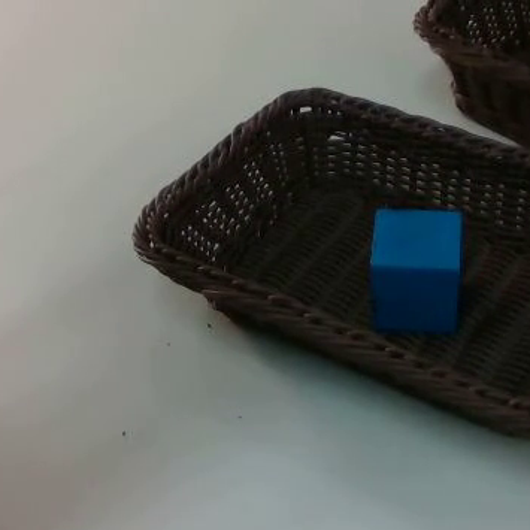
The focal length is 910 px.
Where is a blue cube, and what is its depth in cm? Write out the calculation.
Pixel: (417, 270)
Endpoints: (414, 332), (418, 209)
Size in the image = sqrt((418 - 414)^2 + (332 - 209)^2) = 123 px
Actual size: about 6.9 cm
Depth = focal length * actual size / size in the image = 910 * 6.9 / 123 = 51.0 cm
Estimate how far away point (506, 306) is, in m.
0.54
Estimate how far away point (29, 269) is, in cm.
60.5
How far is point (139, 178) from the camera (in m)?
0.67
